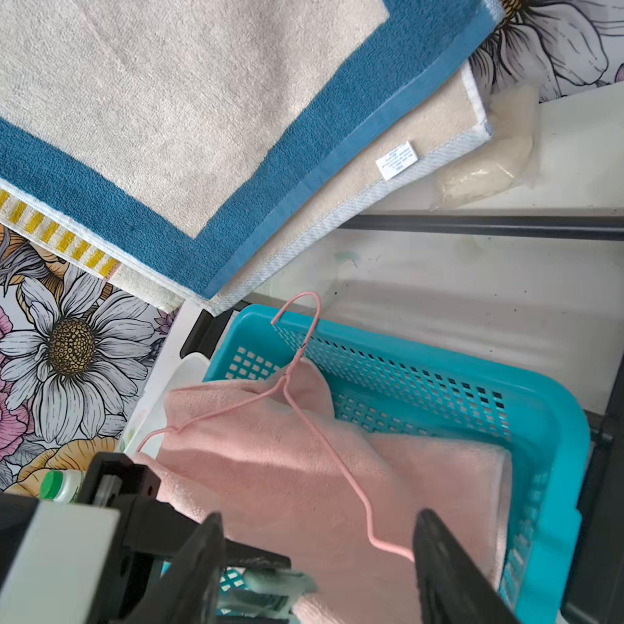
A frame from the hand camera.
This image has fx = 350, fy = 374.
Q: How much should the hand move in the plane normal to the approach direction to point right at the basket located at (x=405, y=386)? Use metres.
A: right by 0.08 metres / down by 0.10 metres
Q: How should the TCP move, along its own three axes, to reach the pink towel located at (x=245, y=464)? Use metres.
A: left by 0.07 metres / down by 0.18 metres / forward by 0.18 metres
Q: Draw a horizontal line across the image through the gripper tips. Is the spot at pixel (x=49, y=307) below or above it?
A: above
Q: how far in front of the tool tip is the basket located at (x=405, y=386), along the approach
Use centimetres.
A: approximately 20 centimetres
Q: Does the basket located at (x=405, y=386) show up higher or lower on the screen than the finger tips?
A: higher
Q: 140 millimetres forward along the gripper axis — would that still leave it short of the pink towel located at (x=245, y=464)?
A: yes
